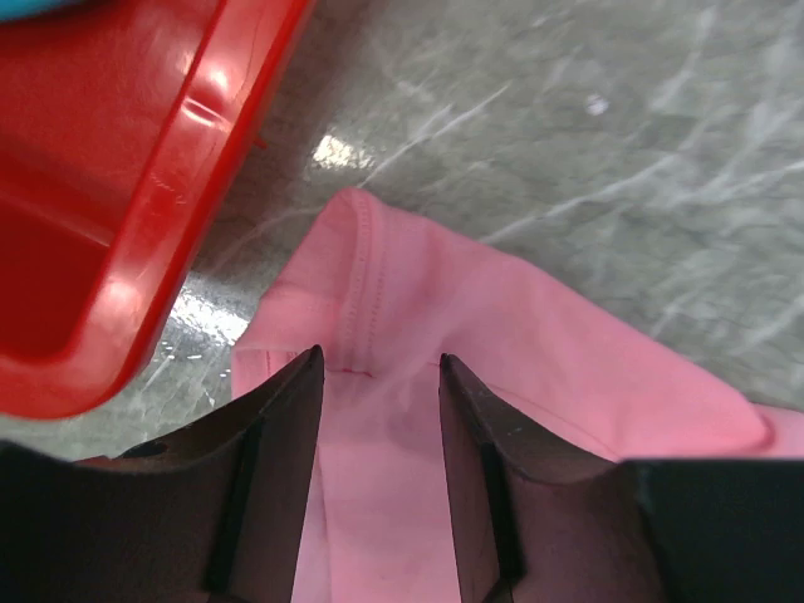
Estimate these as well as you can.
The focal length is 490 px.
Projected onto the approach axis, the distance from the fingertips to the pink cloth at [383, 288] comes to 3 cm.
